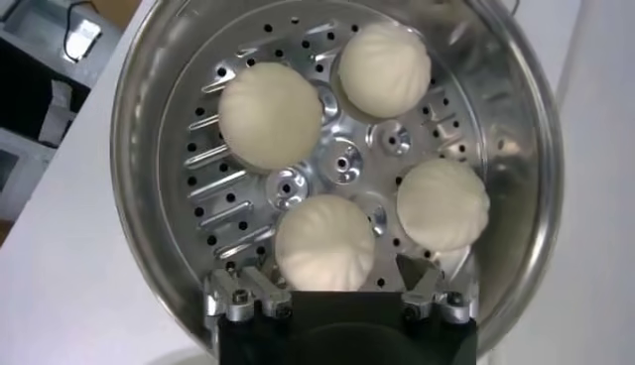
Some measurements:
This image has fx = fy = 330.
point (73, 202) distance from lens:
35 cm
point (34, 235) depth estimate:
34 cm
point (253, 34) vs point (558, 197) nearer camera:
point (558, 197)
